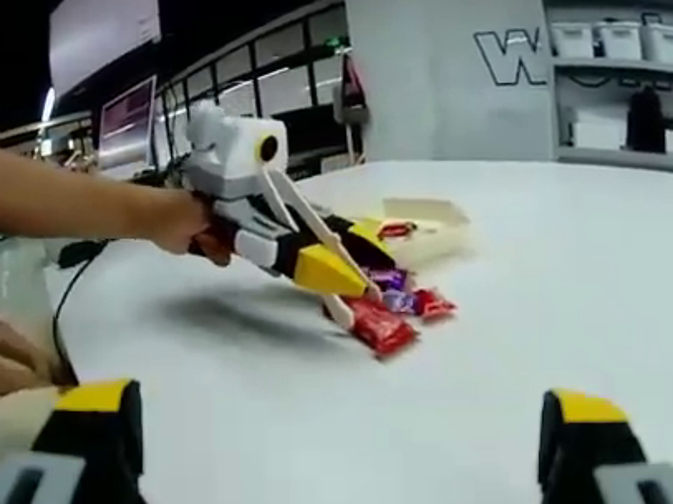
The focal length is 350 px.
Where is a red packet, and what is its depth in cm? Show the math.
Position in the image: (380, 329)
Endpoints: (359, 339), (388, 310)
Size in pixels = √((388 − 359)² + (339 − 310)²) = 41 px
Actual size ≈ 3.0 cm
Distance from the camera = focal length × actual size ÷ size in pixels = 350 × 3.0 ÷ 41 = 25.6 cm
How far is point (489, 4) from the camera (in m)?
2.05
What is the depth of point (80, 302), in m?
0.35
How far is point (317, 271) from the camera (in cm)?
22.7
